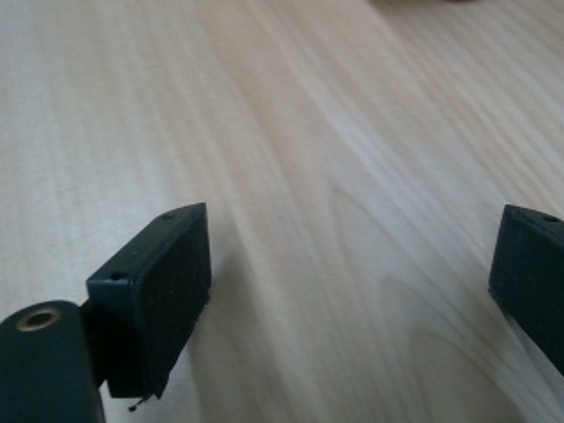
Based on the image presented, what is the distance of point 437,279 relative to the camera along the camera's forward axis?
0.103 metres

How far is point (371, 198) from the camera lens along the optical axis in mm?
116

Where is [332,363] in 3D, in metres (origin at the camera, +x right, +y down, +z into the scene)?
(0.013, 0.038, 0.096)

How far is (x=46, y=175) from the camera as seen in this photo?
129 millimetres

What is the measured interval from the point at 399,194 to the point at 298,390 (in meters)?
0.063

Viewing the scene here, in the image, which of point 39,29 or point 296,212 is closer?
point 296,212

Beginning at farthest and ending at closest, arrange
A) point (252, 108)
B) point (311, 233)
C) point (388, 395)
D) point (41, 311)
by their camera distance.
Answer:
point (252, 108)
point (311, 233)
point (388, 395)
point (41, 311)

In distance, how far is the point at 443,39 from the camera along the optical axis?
146 mm

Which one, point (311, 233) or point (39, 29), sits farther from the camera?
point (39, 29)

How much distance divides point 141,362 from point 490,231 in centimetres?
9.7

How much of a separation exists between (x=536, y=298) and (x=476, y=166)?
5.7 cm

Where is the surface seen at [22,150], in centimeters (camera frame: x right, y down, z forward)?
(-8.7, -2.0, 13.5)

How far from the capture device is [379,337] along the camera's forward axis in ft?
0.320

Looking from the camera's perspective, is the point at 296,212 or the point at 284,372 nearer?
the point at 284,372

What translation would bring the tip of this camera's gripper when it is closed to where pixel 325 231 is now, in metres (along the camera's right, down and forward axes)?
(-0.005, 0.000, 0.001)

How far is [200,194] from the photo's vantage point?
122mm

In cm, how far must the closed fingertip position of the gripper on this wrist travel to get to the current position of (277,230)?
1.9

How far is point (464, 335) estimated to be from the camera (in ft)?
0.314

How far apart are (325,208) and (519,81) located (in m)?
0.089

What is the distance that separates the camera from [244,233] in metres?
0.115

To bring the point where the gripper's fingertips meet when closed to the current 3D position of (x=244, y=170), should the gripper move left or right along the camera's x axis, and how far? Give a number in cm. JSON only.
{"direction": "left", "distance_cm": 3.0}

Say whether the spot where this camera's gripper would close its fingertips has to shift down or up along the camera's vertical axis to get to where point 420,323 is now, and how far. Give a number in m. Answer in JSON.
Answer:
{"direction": "down", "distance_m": 0.023}

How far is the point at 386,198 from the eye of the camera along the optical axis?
0.381 feet

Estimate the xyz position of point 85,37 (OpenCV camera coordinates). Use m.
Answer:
(-0.079, -0.070, 0.161)

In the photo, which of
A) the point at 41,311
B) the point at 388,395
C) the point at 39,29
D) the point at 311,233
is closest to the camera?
the point at 41,311

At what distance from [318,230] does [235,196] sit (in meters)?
0.028
